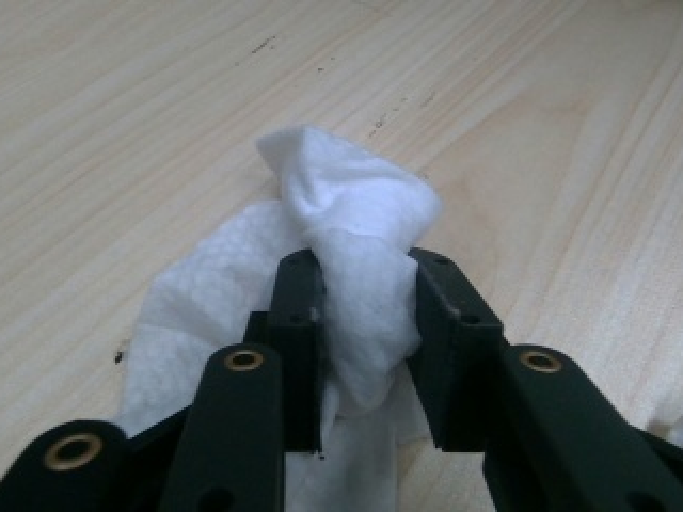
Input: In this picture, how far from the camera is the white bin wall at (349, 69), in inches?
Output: no white bin wall in view
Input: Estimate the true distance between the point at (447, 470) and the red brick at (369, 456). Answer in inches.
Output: not found
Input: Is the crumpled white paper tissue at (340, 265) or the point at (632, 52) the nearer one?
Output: the crumpled white paper tissue at (340, 265)
